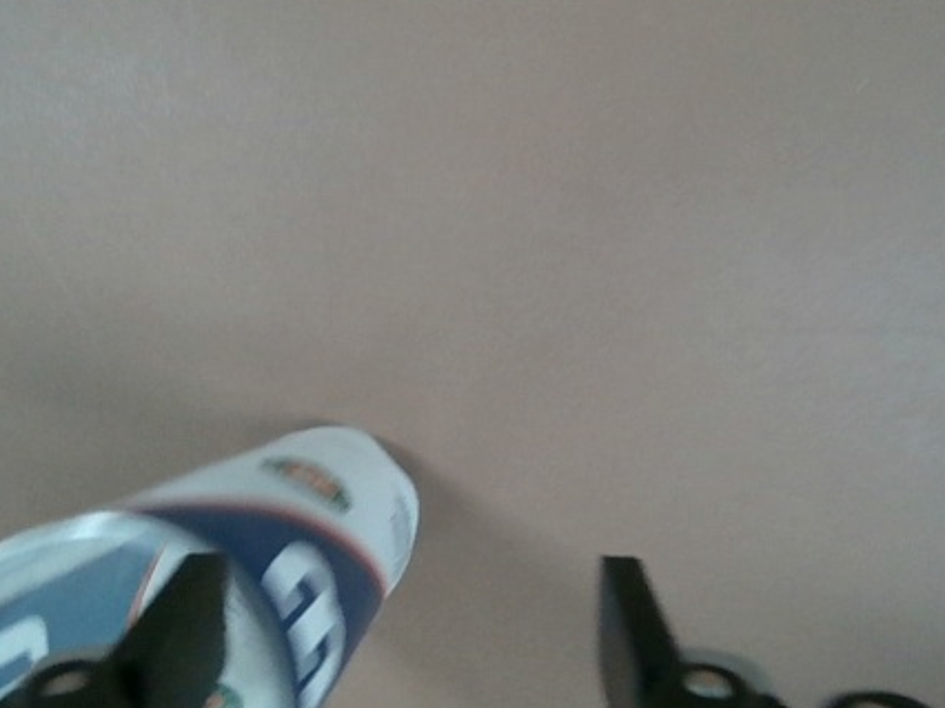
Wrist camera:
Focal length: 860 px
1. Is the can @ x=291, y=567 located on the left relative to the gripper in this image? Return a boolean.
True
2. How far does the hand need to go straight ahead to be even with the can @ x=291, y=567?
The can @ x=291, y=567 is 3.1 cm ahead.
